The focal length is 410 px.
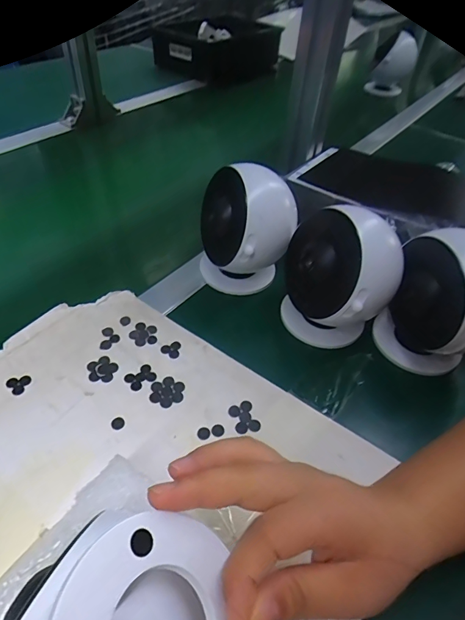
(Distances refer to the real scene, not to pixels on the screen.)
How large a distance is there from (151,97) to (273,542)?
1.04 meters

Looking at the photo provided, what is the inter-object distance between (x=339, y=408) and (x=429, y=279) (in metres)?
0.13

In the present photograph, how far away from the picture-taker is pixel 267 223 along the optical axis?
1.262 ft

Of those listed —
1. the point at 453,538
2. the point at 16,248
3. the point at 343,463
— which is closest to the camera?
the point at 453,538

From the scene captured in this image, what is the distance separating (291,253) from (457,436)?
0.20 metres

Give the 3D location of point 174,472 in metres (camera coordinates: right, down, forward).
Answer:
(-0.027, 0.075, 0.189)

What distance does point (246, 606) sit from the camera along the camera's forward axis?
0.16 metres

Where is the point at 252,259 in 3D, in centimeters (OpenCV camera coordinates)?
(2.0, -4.9, 39.5)

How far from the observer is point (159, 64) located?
1.03m

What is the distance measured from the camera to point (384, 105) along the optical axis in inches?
39.53

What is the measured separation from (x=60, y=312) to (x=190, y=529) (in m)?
0.28

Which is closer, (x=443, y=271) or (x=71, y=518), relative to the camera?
(x=71, y=518)

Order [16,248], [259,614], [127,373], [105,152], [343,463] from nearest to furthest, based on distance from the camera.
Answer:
[259,614] < [343,463] < [127,373] < [105,152] < [16,248]

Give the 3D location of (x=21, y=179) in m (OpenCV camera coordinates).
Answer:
(-0.599, -0.370, 1.157)

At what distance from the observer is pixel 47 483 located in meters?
0.29

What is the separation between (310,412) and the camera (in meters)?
0.35

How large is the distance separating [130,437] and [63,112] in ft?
2.19

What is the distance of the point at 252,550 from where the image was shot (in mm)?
169

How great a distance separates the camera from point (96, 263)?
3.394 ft

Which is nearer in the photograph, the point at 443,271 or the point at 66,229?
the point at 443,271

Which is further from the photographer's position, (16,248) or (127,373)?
(16,248)

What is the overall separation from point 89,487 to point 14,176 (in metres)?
1.14

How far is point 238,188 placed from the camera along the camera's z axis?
15.12 inches
